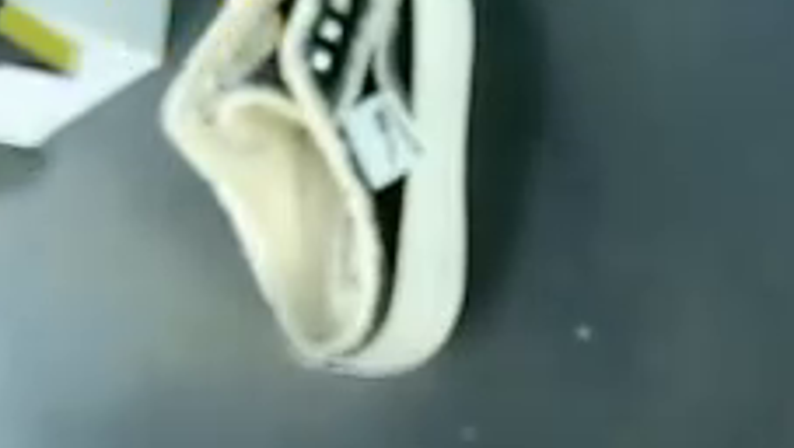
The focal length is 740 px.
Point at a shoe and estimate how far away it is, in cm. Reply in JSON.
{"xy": [330, 110], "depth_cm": 29.1}
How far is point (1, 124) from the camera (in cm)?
63.8
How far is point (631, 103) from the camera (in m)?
0.287
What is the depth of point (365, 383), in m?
0.351
